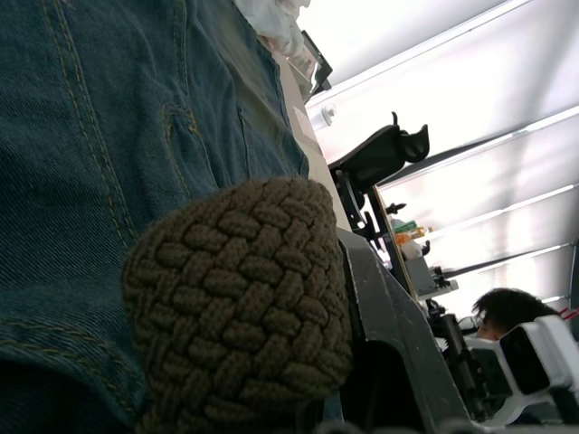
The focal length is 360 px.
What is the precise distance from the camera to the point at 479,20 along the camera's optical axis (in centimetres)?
145.8

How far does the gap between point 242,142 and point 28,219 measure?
22.2cm

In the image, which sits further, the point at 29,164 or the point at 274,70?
the point at 274,70

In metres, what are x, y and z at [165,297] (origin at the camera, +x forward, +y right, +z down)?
(0.058, -0.020, 0.013)

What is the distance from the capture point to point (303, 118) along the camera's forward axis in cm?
68.7

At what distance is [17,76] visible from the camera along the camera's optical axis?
0.426 feet

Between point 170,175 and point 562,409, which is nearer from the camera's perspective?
point 170,175

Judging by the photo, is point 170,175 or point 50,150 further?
point 170,175

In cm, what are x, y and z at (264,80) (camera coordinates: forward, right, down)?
(48.6, -3.4, -18.9)

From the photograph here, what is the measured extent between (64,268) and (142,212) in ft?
0.156

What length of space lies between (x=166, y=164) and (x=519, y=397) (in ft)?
0.960

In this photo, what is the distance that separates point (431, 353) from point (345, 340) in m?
0.016

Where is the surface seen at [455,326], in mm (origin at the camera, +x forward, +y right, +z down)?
(295, 139, 91)

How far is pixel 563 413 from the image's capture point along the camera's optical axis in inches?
9.63

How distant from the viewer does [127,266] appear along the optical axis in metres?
0.064

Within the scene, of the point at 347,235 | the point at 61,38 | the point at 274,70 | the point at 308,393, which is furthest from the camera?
the point at 274,70

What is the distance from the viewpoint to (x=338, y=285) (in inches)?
2.48

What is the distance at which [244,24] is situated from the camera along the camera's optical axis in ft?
1.577

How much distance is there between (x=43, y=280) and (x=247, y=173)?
0.702ft

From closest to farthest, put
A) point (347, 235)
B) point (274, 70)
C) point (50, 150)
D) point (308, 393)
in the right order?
point (308, 393)
point (347, 235)
point (50, 150)
point (274, 70)

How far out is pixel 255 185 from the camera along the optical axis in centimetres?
6.6

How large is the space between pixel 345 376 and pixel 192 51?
276mm

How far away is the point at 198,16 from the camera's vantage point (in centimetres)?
33.1
